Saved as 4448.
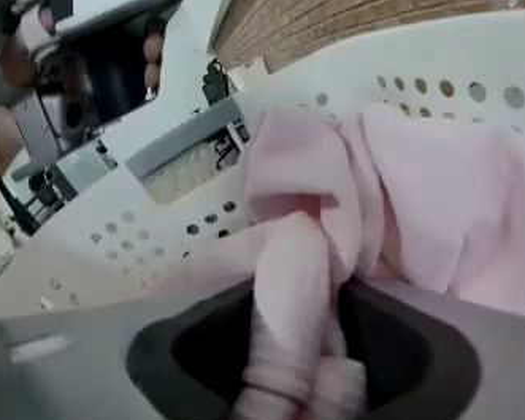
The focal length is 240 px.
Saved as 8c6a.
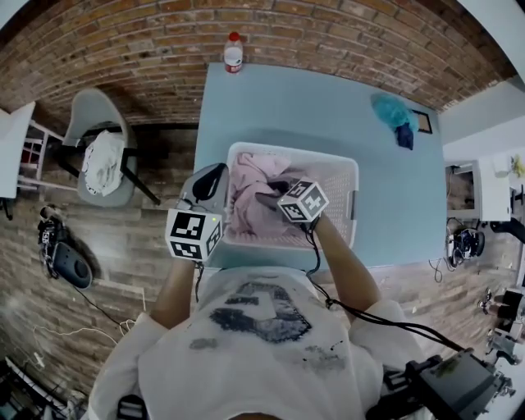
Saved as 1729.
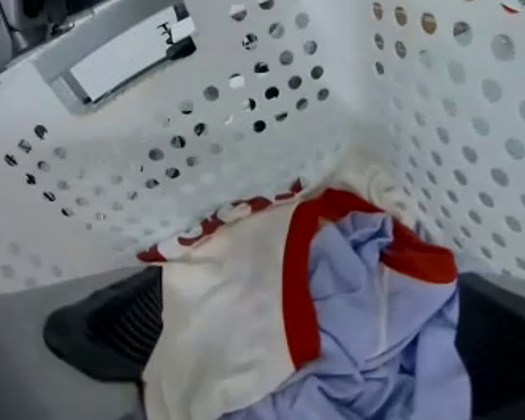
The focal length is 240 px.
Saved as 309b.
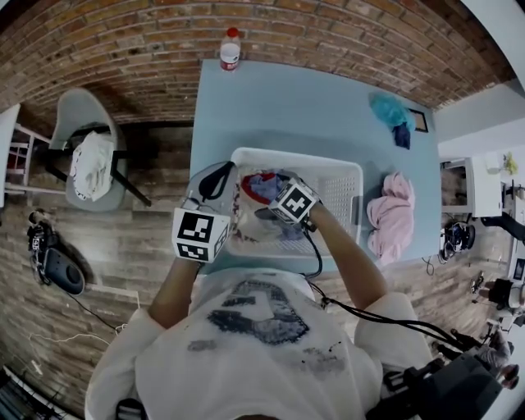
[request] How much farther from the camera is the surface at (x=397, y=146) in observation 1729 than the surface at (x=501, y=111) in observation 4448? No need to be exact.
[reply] 3 inches.
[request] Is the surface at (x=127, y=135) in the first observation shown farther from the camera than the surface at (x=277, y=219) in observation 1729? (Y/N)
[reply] Y.
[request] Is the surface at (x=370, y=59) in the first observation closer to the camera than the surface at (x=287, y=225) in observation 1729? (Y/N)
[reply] Y.
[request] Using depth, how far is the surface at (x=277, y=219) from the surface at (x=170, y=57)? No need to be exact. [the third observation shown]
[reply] 5 inches.
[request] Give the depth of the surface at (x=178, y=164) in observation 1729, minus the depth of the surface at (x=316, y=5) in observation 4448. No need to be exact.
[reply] -21 inches.
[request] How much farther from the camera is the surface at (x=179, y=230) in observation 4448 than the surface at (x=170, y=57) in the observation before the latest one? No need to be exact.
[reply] 3 inches.
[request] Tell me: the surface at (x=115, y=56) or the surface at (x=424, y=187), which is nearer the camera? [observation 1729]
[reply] The surface at (x=115, y=56).
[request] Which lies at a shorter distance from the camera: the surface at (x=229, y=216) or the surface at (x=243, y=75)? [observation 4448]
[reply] The surface at (x=229, y=216).
